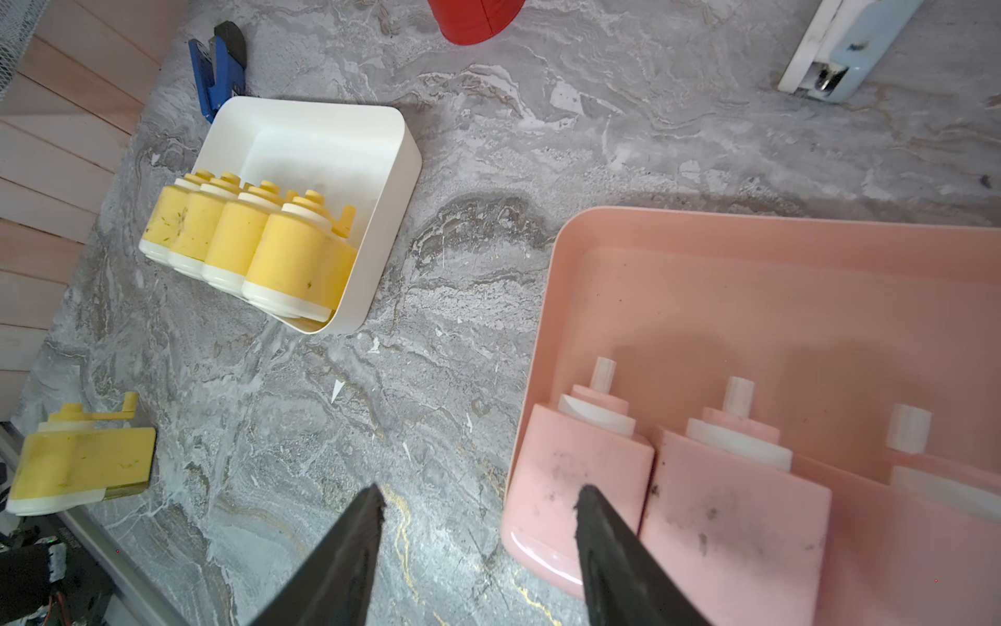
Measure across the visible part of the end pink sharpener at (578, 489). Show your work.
Actual size ~ 10.7 cm
Edges: (550, 583), (614, 370)
Size in the image = sqrt((614 - 550)**2 + (583 - 370)**2) = 222 px
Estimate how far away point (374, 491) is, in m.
0.091
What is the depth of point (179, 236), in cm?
28.0
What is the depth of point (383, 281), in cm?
30.6
